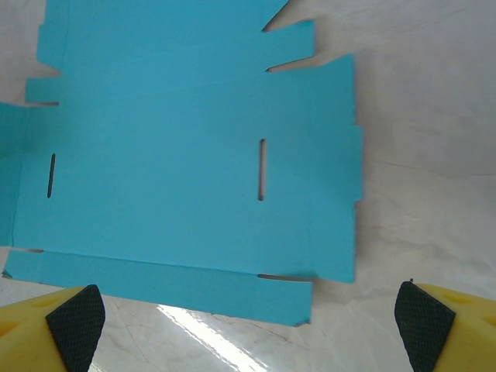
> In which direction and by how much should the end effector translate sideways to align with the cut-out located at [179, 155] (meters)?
0.049 meters to the left
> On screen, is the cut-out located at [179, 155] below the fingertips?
no
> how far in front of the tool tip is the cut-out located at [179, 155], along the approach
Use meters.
0.140 meters
